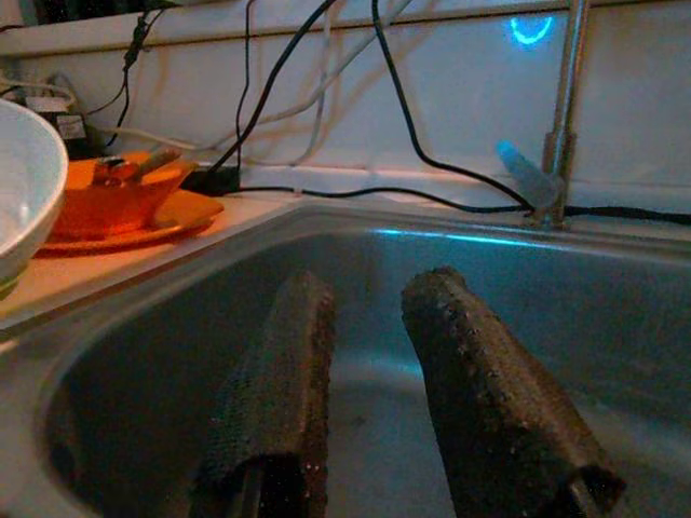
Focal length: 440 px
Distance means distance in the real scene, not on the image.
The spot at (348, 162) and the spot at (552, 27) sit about 259 mm from each other.
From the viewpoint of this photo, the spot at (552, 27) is 396 mm away.
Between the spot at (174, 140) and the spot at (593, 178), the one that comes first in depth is the spot at (593, 178).
